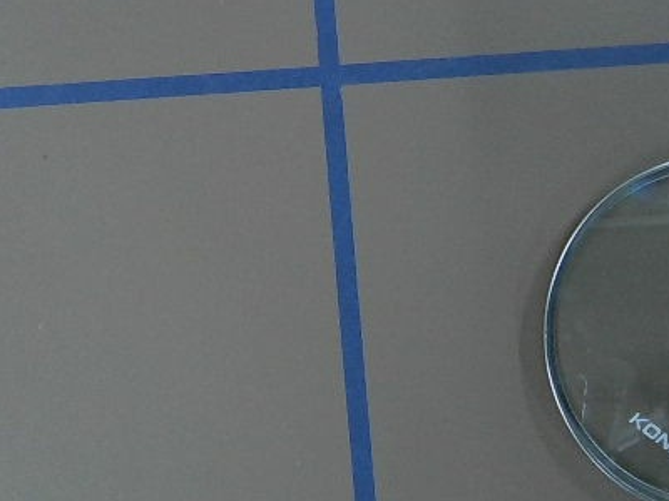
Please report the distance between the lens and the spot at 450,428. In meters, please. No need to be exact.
~0.39 m
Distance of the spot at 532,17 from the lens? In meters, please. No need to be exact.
~0.39 m
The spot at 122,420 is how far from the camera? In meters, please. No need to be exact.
~0.37 m
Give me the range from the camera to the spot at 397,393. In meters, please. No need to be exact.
~0.39 m
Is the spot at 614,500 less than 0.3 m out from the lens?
nope
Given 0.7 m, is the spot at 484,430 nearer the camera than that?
yep
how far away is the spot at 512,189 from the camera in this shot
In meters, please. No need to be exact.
~0.39 m
